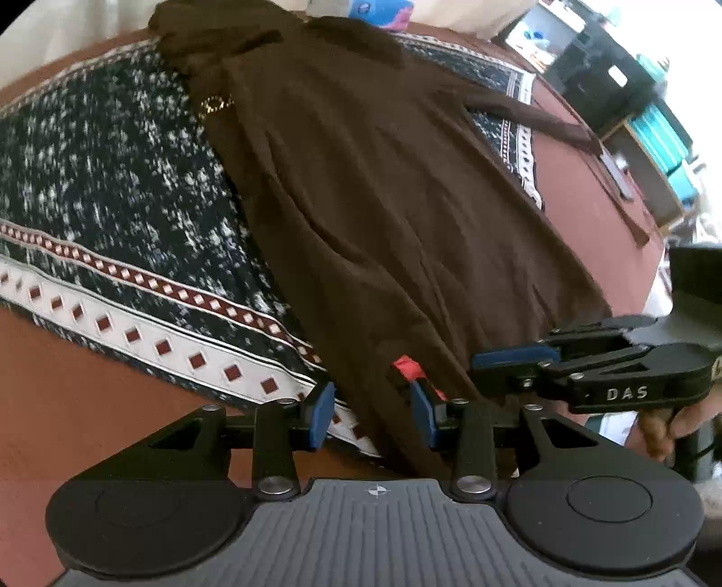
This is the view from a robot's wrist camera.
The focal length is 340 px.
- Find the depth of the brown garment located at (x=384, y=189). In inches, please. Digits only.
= 9.4
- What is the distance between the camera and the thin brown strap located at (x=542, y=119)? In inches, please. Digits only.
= 16.8
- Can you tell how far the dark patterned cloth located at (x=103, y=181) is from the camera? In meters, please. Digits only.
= 0.167
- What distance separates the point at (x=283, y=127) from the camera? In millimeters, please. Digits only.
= 224
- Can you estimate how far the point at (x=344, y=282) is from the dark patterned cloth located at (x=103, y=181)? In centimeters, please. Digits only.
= 19.0
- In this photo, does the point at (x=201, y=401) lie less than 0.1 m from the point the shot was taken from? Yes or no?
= No
